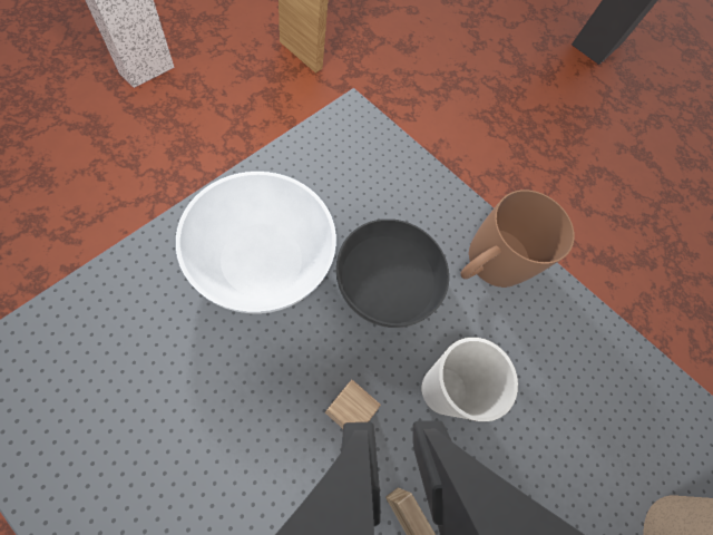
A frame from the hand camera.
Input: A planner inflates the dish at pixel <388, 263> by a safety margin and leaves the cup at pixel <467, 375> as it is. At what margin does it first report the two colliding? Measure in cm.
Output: 4.3 cm
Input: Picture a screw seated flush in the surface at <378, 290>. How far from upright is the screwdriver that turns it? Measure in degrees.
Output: 0 deg
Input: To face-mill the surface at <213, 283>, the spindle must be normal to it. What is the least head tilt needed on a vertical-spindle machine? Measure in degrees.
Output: 54 deg
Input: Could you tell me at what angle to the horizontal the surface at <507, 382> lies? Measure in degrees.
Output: 83 deg
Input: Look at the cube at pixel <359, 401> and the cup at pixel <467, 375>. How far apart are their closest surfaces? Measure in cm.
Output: 4.8 cm
